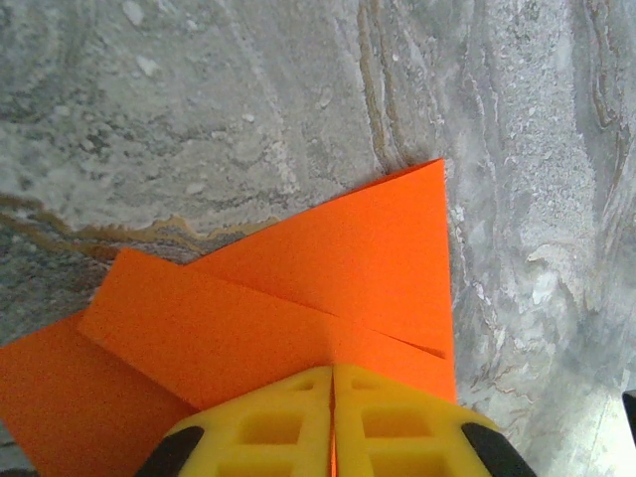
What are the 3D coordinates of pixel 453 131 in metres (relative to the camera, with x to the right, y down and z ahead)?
(0.035, -0.029, 0.105)

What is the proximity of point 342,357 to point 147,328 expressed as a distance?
43 mm

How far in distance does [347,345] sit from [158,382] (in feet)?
0.133

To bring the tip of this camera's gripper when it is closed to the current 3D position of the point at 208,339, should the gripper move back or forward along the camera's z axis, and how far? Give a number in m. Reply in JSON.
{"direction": "back", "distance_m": 0.024}

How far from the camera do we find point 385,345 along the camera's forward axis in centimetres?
9.6

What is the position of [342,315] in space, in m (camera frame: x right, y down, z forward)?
(0.004, 0.017, 0.087)

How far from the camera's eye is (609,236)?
0.695ft

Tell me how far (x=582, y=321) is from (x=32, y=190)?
250 millimetres

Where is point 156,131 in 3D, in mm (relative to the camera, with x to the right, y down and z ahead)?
(-25, -16, 59)

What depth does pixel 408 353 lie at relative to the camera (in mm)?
103

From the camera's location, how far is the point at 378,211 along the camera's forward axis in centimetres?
8.9

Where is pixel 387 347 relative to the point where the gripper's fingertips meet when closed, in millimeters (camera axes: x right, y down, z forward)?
(15, -8, 4)

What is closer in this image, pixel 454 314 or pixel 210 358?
pixel 210 358

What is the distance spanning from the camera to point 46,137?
5.1 centimetres

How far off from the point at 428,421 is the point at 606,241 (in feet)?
0.668

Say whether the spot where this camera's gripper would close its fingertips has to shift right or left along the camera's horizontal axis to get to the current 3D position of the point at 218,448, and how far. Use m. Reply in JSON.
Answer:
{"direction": "left", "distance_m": 0.017}

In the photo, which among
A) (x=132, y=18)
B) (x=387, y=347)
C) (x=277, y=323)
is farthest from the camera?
(x=387, y=347)

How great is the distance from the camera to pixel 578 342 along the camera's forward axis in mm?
217

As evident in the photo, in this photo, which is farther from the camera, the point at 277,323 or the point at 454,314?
the point at 454,314

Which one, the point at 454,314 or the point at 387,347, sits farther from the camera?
the point at 454,314

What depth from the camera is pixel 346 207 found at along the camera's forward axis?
0.275 ft

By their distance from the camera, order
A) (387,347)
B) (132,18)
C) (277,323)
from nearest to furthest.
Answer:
(132,18)
(277,323)
(387,347)

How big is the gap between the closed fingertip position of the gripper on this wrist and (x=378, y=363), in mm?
13

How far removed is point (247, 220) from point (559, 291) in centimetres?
16.9

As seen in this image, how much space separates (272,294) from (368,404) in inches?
1.06

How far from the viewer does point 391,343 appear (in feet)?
0.321

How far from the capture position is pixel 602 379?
0.881 feet
